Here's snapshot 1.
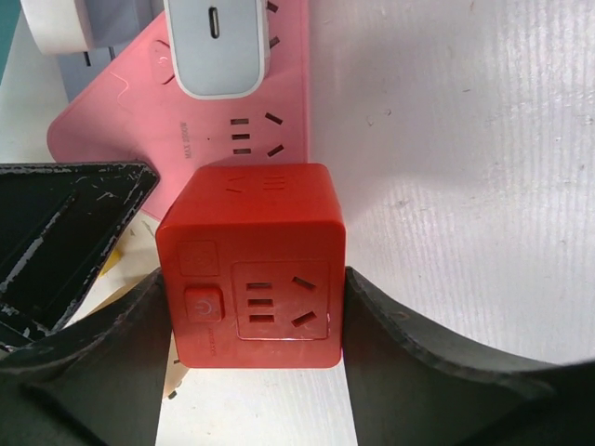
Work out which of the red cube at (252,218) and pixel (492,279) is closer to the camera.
red cube at (252,218)
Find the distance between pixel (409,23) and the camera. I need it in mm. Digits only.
164
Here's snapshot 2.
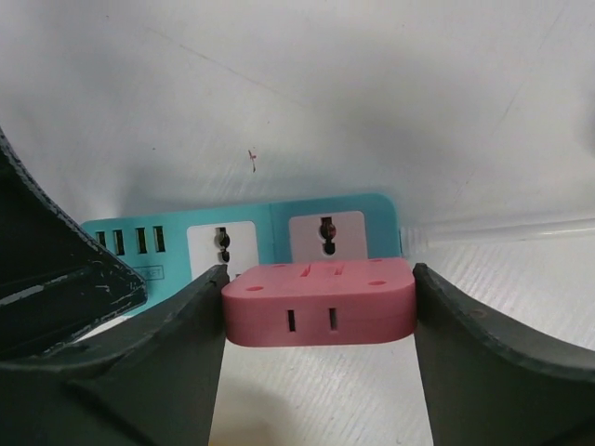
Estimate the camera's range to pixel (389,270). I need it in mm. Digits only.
140
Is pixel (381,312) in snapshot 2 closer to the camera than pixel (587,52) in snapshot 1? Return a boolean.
True
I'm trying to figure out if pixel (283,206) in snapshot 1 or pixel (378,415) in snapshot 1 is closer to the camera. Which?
pixel (378,415) in snapshot 1
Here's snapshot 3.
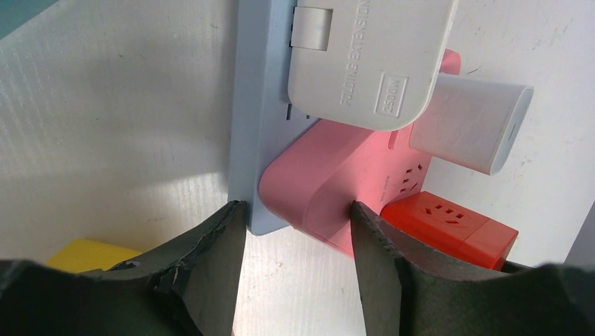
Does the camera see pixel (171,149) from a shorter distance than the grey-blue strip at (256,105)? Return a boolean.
False
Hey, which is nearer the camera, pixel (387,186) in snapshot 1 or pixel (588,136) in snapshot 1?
pixel (588,136) in snapshot 1
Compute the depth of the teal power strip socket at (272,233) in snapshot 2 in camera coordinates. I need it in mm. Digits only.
178
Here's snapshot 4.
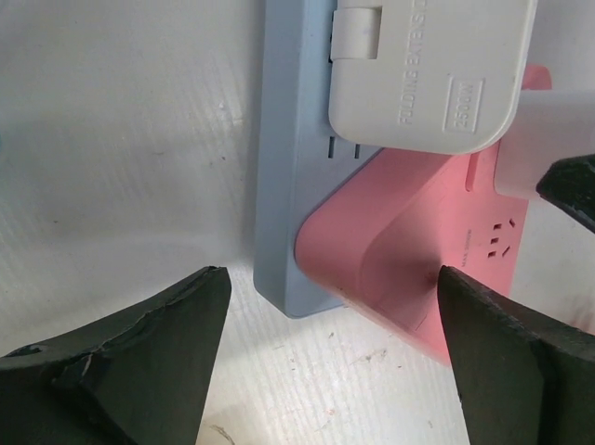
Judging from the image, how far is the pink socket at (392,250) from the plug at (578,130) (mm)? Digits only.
79
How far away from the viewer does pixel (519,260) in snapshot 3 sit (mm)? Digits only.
391
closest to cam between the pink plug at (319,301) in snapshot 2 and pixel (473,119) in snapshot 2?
pink plug at (319,301) in snapshot 2
